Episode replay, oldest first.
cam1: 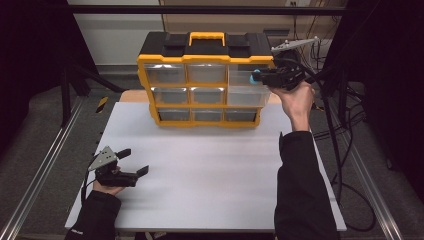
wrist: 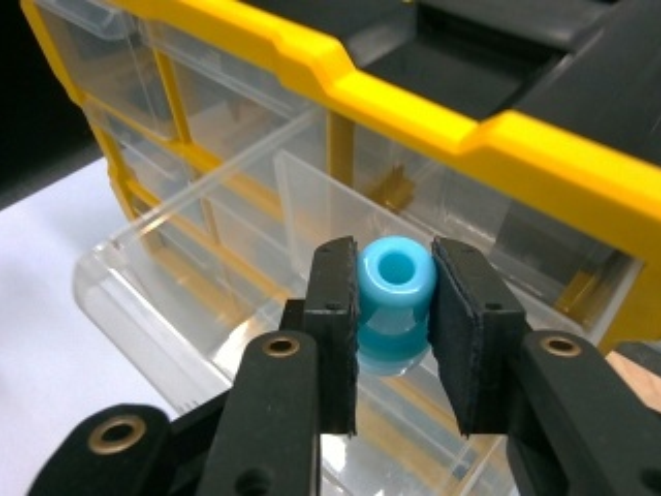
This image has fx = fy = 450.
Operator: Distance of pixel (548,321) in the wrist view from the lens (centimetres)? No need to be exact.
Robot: 10
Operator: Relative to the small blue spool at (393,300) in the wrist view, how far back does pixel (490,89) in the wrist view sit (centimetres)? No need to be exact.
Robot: 7
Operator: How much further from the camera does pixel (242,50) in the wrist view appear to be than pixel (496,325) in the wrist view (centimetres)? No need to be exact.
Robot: 11
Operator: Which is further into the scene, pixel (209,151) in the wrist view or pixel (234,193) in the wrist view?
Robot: pixel (209,151) in the wrist view
